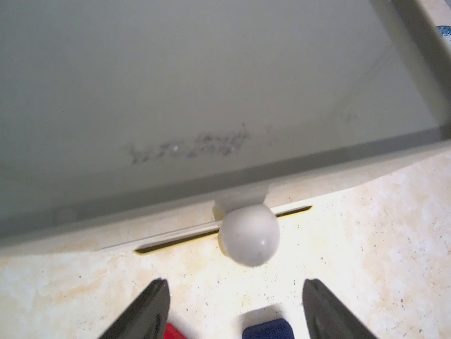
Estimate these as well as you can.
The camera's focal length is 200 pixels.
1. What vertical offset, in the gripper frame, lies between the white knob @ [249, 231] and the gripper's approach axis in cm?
Up by 3.0 centimeters.
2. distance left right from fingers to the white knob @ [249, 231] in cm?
Right by 0.8 centimeters.
